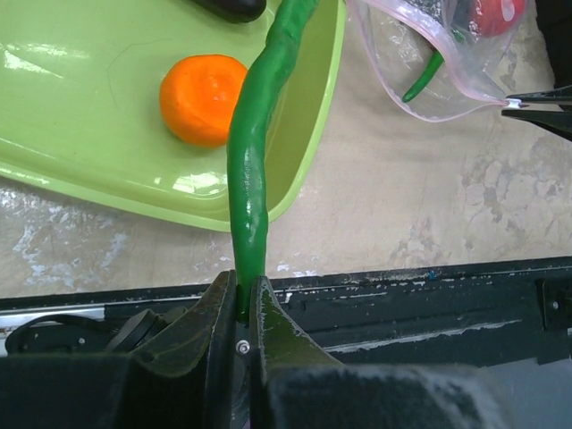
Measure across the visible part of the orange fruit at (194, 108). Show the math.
Physical size ≈ 7.4 cm
Edge pixels: (185, 142), (210, 55)
Size in the image = √((210 - 185)² + (142 - 55)²) = 91 px
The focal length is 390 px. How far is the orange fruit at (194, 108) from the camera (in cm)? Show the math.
Distance = focal length × physical size / size in the image = 390 × 7.4 / 91 = 31.7 cm
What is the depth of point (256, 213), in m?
0.158
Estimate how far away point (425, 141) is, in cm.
46.7
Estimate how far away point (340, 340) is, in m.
0.401
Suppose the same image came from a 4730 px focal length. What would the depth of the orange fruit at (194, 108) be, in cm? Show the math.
Distance = focal length × physical size / size in the image = 4730 × 7.4 / 91 = 384.6 cm
